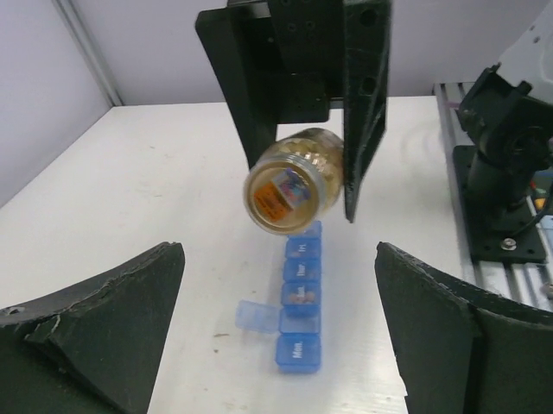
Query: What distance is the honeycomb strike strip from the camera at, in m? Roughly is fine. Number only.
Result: Not visible
